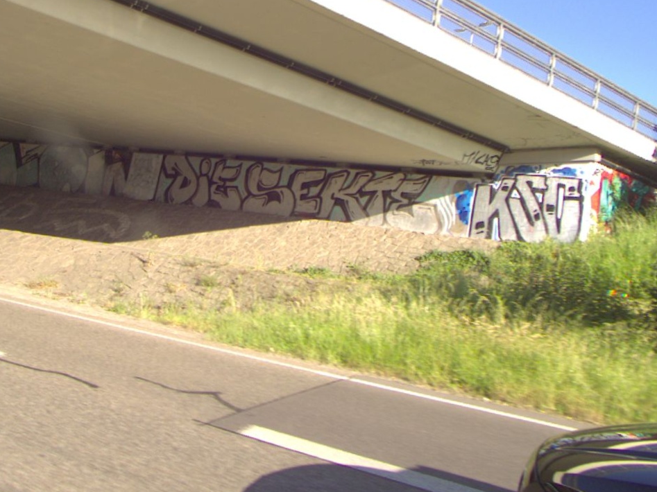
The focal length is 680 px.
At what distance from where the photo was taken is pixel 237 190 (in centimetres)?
2387

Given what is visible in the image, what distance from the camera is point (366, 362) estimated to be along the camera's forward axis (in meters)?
9.47

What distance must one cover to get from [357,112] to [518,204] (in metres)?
6.27

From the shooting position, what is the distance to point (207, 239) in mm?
21113

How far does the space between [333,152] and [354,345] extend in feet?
39.1

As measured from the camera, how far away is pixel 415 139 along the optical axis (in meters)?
18.3

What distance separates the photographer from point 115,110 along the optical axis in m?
19.0

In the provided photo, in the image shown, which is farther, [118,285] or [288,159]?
[288,159]

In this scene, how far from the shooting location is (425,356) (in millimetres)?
9446

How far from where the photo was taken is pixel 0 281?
632 inches

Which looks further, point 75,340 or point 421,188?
point 421,188

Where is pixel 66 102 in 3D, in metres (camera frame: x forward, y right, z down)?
(18.76, -7.49, -3.97)

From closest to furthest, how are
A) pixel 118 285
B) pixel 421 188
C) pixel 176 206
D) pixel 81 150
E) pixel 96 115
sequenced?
pixel 118 285
pixel 96 115
pixel 421 188
pixel 176 206
pixel 81 150

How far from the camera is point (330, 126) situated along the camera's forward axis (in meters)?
17.4

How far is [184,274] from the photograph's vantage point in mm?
15763

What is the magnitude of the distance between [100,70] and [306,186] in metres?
9.47

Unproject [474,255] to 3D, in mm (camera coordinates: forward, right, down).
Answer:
(18639, 3720, 233)

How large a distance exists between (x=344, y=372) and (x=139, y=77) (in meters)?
8.90

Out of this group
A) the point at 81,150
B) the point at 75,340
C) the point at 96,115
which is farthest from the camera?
the point at 81,150

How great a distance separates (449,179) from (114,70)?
10803mm

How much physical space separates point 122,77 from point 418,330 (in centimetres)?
908

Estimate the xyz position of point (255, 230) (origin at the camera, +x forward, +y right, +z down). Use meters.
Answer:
(21.40, -2.32, -0.48)
